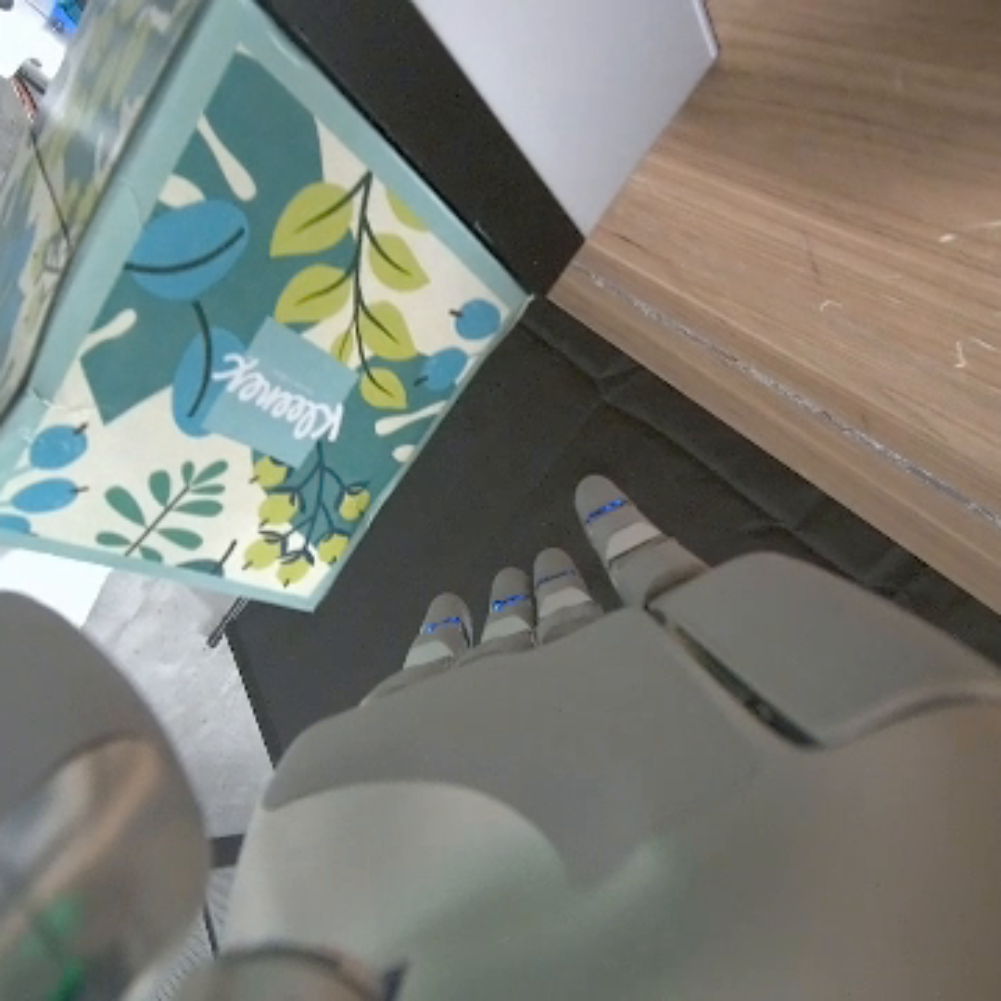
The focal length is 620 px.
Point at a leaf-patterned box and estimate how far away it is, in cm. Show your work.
Position in the image: (215, 223)
Opposite edges: (37, 550), (350, 100)
Size in pixels = sqrt((350 - 37)**2 + (550 - 100)**2) = 548 px
Physical size ~ 12.4 cm
Distance = focal length * physical size / size in pixels = 620 * 12.4 / 548 = 14.0 cm
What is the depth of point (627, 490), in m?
0.78
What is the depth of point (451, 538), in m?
0.93
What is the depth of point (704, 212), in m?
0.28
